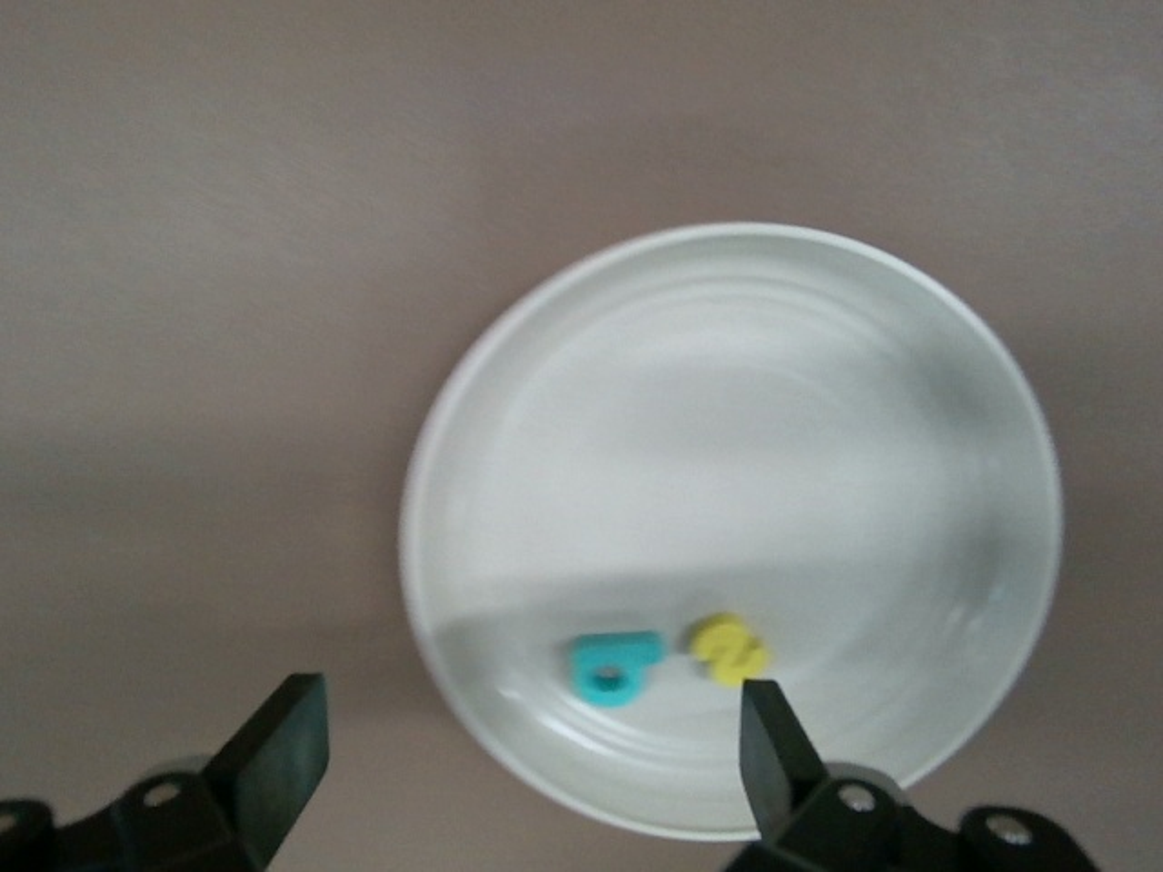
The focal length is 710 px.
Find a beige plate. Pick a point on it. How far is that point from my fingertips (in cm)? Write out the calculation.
Where the fingertips would meet: at (539, 694), depth ≈ 16.4 cm
Beige plate: at (725, 416), depth ≈ 22.7 cm
Forward = object depth - fingertip depth = 22.7 - 16.4 = 6.3 cm
Right of the fingertips ≈ 5.6 cm
Down from the fingertips ≈ -6.7 cm
Straight-line distance = √(forward² + right² + down²) = √(6.3² + 5.6² + (-6.7)²) = 10.8 cm
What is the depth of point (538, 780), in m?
0.229
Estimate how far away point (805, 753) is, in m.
0.118
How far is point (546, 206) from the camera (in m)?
0.218
